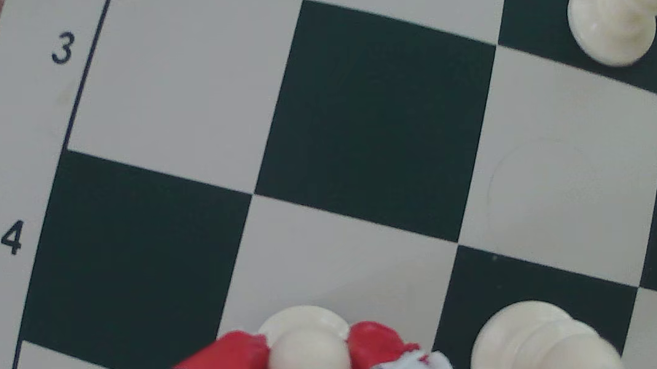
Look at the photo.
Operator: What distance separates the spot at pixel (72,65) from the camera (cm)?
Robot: 13.8 cm
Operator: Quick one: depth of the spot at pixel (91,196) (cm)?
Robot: 13.5 cm
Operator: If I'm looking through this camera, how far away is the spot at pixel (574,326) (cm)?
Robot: 10.8 cm
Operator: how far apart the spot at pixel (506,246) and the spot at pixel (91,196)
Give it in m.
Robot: 0.076 m
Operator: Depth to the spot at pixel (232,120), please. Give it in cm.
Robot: 13.6 cm
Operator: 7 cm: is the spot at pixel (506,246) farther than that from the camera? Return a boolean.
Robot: true
